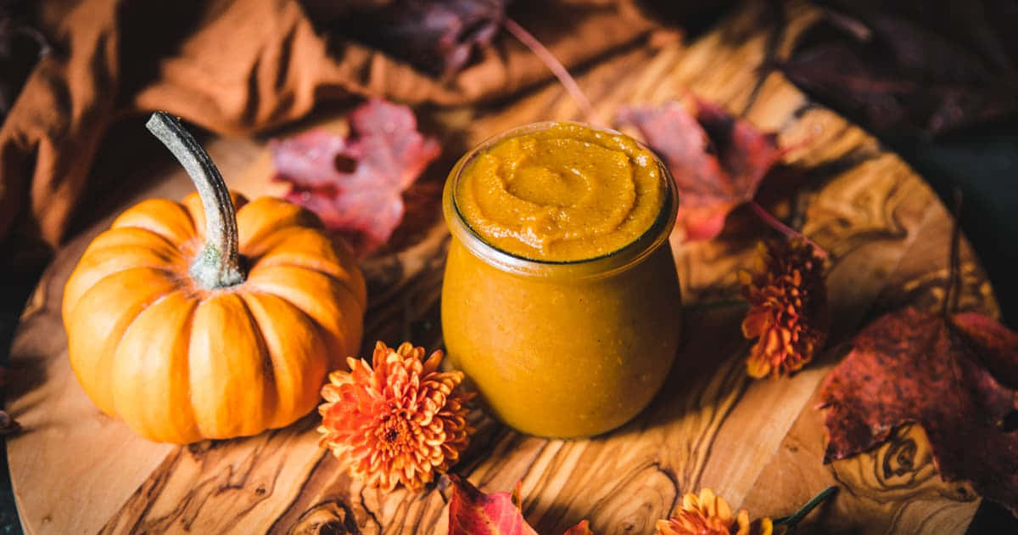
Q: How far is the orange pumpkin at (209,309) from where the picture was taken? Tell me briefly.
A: 38.2cm, roughly.
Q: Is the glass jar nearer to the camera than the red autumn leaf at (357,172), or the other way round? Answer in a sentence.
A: The glass jar sits closer.
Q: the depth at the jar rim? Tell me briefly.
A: Depth: 34.9cm.
